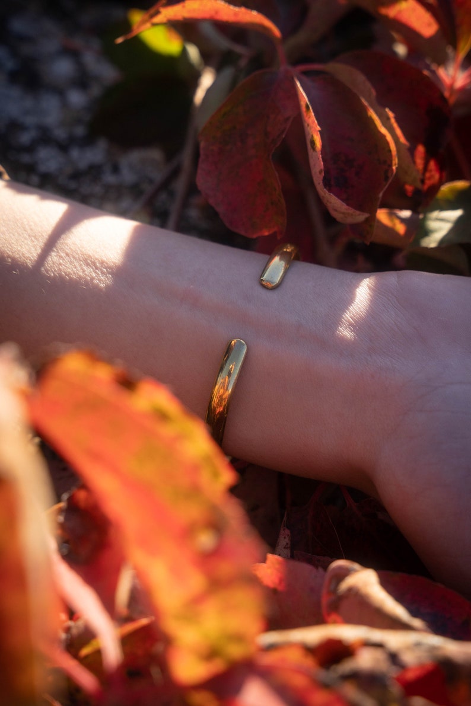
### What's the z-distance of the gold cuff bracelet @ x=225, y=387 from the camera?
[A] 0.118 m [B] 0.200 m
[B] 0.200 m

